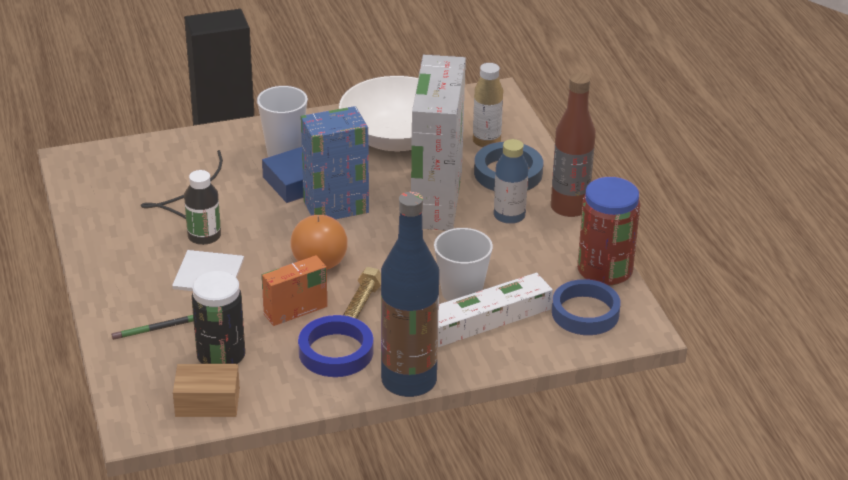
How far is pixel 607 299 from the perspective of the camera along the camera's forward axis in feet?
8.018

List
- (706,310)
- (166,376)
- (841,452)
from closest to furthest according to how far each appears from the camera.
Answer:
(166,376), (841,452), (706,310)

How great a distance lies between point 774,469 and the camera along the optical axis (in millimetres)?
3464

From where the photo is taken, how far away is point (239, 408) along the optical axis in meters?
2.268

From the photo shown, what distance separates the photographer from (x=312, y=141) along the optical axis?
2504 mm

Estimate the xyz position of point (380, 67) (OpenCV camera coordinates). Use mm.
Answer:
(-119, -473, 4680)

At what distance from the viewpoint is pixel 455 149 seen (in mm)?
2494

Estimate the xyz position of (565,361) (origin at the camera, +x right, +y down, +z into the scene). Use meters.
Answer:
(0.195, 0.167, 2.351)

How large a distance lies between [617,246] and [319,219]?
1.416ft

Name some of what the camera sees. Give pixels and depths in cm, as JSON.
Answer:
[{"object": "block", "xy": [206, 390], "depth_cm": 223.0}, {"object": "bottle", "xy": [202, 209], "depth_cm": 251.2}]

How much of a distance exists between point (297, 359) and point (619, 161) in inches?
83.77

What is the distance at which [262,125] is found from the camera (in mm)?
2695

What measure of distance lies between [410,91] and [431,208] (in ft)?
1.103

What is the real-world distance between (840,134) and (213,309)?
2602 millimetres

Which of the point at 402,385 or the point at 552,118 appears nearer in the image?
the point at 402,385

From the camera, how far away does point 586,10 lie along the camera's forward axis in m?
4.945

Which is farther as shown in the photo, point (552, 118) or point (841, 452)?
point (552, 118)

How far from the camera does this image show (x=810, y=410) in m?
3.605
